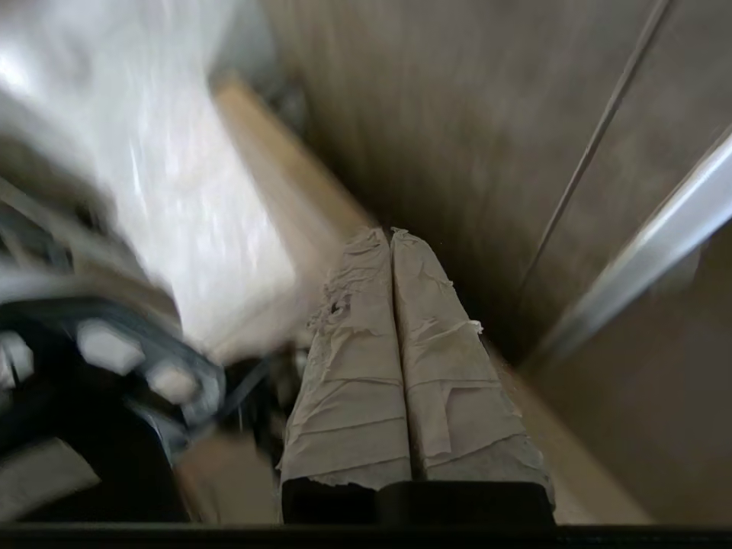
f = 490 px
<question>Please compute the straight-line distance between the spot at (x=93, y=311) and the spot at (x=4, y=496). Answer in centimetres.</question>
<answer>8.0 centimeters</answer>
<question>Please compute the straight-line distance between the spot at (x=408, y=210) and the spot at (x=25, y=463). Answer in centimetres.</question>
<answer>60.9 centimeters</answer>
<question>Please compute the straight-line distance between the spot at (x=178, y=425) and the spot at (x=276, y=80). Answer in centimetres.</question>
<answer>62.9 centimeters</answer>
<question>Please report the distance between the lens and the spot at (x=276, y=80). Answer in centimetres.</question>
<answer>76.5 centimeters</answer>
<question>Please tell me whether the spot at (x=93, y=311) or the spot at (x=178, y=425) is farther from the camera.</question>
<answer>the spot at (x=178, y=425)</answer>
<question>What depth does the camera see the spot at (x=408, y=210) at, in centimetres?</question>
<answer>74.2 centimeters</answer>
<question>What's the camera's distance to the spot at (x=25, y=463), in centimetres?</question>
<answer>19.5 centimeters</answer>
